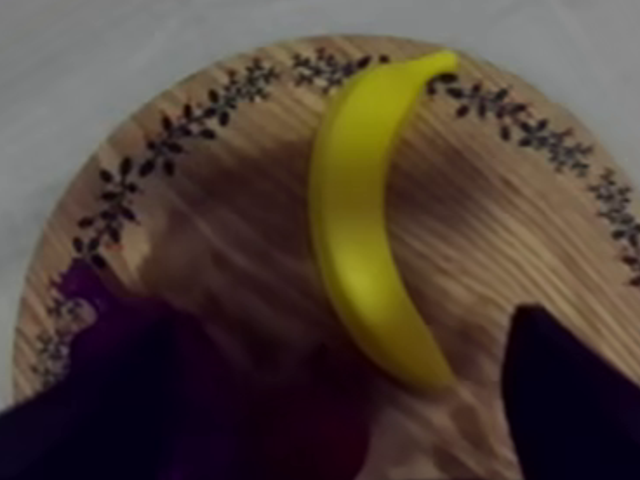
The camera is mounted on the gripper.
[request] I'm trying to figure out if the banana at (x=366, y=220) or point (x=289, y=53) is closer to the camera. Which?
[reply] banana at (x=366, y=220)
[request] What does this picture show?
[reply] It shows a yellow banana on a round wooden surface decorated with a ring of dark leaves.
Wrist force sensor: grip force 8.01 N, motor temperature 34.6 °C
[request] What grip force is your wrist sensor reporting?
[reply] The grip force is 8.01 N.
[request] Are the camera and point (x=44, y=82) more than 0.7 meters apart?
[reply] No
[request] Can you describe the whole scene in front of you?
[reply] A yellow banana lies on a round, wood-grained board with a dark leafy pattern around its rim. The board sits on a pale grey surface. Dark shapes reach in from the lower corners, with something purple at the lower left and a dark reddish patch near the bottom.
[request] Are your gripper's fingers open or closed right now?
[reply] Open, spread apart
[request] Estimate how far from the lens the board at (x=585, y=167) is. Answer in meters.
[reply] 0.300
